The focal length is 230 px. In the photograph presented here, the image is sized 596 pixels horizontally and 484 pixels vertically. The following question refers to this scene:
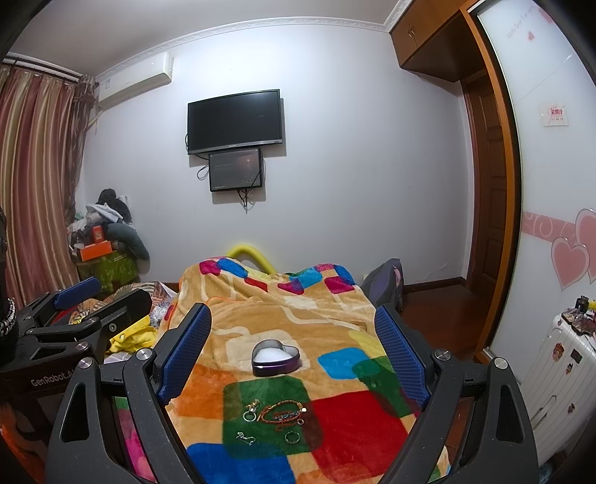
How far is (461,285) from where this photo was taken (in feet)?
5.974

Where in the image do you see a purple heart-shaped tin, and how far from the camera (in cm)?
(275, 358), 43.3 cm

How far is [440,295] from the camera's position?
5.680ft

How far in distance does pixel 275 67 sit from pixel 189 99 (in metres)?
0.746

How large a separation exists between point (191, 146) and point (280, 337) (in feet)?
5.075

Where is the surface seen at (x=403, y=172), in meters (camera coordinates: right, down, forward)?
(0.902, -0.589, 1.614)

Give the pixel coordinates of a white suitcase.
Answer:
(559, 357)

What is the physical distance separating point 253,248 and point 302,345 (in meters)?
1.294

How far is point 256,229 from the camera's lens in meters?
1.723

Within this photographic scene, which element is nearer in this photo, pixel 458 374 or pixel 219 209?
pixel 458 374

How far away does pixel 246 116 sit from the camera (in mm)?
1453

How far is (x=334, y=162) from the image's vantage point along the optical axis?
1.605 metres

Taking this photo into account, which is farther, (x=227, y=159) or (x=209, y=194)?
(x=209, y=194)

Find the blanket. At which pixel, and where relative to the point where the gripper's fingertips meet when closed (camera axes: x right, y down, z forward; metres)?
(283,320), offset (-0.019, 0.161, 0.460)

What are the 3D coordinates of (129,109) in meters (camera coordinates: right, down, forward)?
(-1.489, -1.265, 1.451)

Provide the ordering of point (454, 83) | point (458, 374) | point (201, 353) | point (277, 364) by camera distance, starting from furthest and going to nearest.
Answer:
point (454, 83) → point (201, 353) → point (277, 364) → point (458, 374)

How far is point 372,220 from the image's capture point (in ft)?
5.599

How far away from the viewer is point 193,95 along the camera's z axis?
1.459 metres

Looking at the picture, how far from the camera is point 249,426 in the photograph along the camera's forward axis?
0.270m

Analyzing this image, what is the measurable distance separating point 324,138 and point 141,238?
173.3 cm
